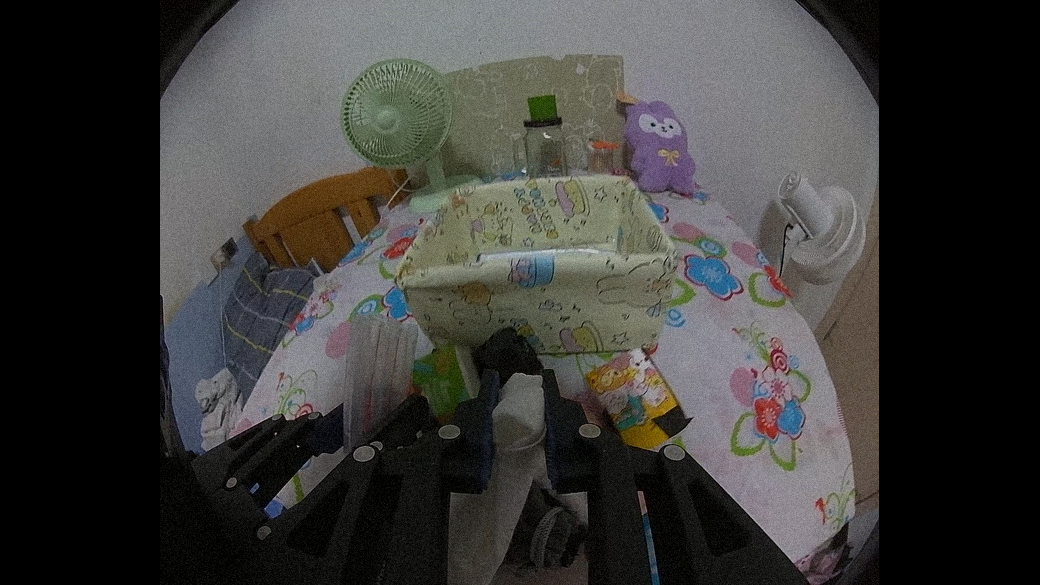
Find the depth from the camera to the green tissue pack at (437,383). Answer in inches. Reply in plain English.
I'd estimate 7 inches.
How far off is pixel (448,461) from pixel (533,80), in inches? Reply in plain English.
The distance is about 26 inches.
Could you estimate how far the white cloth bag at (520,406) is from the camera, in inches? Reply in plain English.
Maybe 4 inches.
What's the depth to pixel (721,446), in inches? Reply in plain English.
6 inches.
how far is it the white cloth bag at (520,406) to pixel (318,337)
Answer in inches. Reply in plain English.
Roughly 13 inches in a straight line.
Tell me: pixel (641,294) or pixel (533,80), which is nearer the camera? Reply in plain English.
Pixel (641,294).
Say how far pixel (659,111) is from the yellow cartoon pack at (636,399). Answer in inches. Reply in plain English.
About 23 inches apart.
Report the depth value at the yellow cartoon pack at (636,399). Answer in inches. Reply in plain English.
Looks like 7 inches.
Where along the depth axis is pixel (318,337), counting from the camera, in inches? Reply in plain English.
The camera is 12 inches from pixel (318,337).
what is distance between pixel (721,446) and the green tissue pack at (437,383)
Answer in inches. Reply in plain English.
Estimated: 8 inches.
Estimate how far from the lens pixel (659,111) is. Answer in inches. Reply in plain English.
Around 16 inches.
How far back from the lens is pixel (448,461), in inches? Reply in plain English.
I'd estimate 3 inches.
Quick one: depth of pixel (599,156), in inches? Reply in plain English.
19 inches, roughly.
